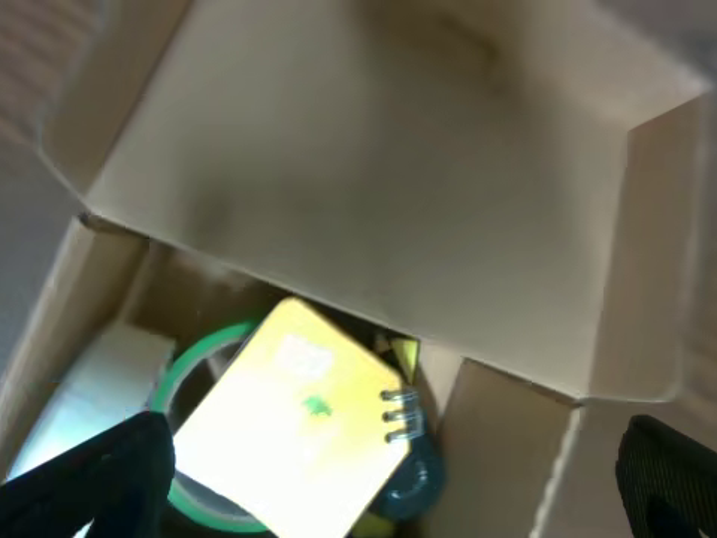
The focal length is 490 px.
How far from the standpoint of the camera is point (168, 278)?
0.797ft

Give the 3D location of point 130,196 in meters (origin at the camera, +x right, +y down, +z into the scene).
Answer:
(-0.069, -0.022, 0.152)

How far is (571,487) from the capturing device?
12.25 inches

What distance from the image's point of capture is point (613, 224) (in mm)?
205

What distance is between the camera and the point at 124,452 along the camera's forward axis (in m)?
0.083

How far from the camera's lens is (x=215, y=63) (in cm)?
16.2

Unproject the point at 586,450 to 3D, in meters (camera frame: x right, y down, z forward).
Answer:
(0.153, 0.122, 0.313)

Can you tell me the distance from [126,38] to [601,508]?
0.370 m

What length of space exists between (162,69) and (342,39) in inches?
2.48

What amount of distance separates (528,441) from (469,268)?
9.8cm

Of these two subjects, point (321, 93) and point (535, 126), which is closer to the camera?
point (321, 93)

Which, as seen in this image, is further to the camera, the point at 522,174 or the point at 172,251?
the point at 172,251

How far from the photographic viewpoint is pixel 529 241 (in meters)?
0.191

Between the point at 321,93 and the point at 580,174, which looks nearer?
the point at 321,93

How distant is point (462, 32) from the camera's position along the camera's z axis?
0.633 feet

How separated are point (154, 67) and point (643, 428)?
16.5cm

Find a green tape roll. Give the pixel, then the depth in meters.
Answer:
(194,374), 0.203 meters

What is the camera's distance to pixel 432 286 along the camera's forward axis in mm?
179

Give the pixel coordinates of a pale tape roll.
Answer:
(97, 381)
